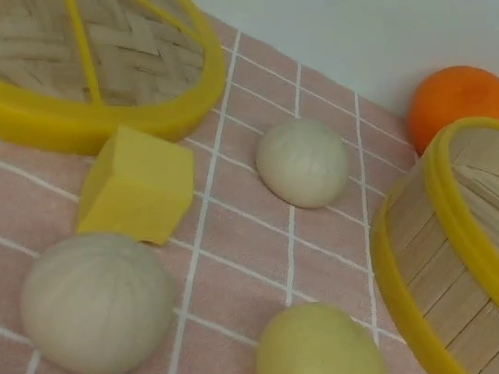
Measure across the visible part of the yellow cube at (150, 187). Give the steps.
True span: about 4.9 cm
Endpoints: (85, 177), (193, 195)
Apparent span = sqrt((193 - 85)^2 + (195 - 177)^2) = 109 px
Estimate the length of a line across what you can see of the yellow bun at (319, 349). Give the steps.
True span: about 5.0 cm
Endpoints: (257, 349), (378, 349)
Apparent span = 378 - 257 = 121 px
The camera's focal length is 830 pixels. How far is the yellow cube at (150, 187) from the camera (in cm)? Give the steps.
Depth = focal length * true span / apparent span = 830 * 4.9 / 109 = 37.3 cm
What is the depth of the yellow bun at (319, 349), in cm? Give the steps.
Depth = focal length * true span / apparent span = 830 * 5.0 / 121 = 34.3 cm
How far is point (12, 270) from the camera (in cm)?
31.5
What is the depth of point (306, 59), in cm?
60.4
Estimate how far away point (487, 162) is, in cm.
54.7
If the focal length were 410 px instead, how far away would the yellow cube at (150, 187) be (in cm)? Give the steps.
Depth = focal length * true span / apparent span = 410 * 4.9 / 109 = 18.4 cm
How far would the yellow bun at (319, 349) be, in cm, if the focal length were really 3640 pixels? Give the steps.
Depth = focal length * true span / apparent span = 3640 * 5.0 / 121 = 150.4 cm
